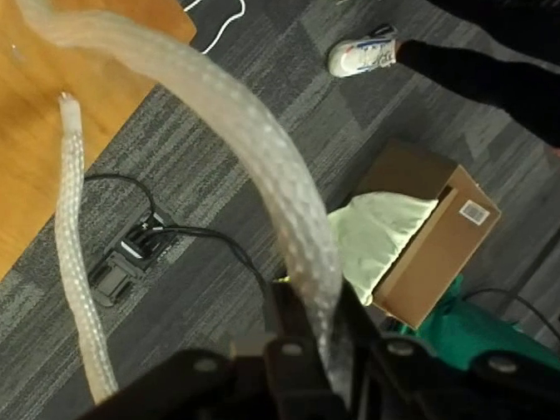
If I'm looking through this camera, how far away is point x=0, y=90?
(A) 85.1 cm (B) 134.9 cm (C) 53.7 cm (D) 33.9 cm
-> (D) 33.9 cm
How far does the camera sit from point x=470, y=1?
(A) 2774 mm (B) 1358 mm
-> (B) 1358 mm
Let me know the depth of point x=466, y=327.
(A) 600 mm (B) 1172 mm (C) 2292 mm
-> (C) 2292 mm
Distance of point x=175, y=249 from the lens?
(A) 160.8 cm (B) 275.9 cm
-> (A) 160.8 cm
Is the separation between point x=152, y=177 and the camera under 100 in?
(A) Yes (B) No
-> (A) Yes
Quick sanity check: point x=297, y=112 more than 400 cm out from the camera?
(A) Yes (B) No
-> (B) No
